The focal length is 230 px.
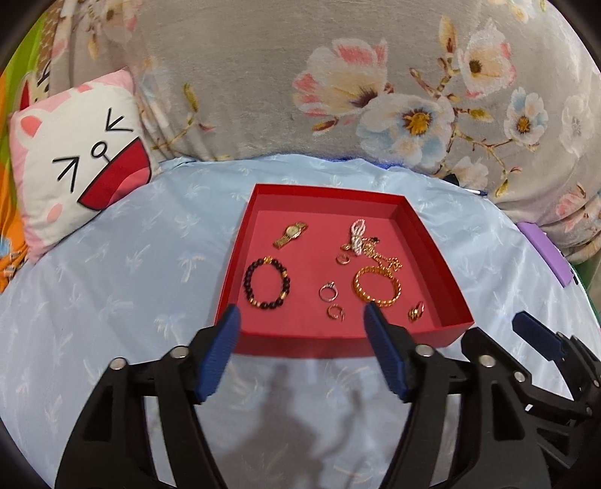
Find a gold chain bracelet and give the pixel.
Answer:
(376, 288)

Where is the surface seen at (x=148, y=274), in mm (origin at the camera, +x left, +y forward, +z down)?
(192, 245, 38)

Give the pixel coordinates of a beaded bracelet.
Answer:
(268,282)

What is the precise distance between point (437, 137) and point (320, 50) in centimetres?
31.1

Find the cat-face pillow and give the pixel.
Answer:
[78,158]

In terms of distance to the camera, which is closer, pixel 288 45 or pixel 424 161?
pixel 288 45

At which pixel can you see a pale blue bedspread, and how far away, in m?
(112, 263), 0.248 m

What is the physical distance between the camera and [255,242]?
30.7cm

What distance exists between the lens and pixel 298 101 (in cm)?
39.1

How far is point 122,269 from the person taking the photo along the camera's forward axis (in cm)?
24.3

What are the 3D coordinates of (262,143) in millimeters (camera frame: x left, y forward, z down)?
(84, 469, -222)

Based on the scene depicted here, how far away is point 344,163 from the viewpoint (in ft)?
1.549

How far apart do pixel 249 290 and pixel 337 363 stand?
0.390 ft

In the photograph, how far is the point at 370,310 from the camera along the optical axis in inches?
4.24

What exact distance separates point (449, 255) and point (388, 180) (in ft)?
0.586

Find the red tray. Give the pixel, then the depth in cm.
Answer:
(428, 242), 27.2 cm

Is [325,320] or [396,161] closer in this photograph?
[325,320]

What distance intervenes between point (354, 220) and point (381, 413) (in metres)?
0.279

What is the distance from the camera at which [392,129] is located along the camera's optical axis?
41.8 cm

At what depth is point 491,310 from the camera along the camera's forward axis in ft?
0.769

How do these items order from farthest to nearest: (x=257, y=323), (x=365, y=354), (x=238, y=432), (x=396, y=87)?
(x=396, y=87) → (x=257, y=323) → (x=365, y=354) → (x=238, y=432)

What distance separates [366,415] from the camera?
0.499 ft
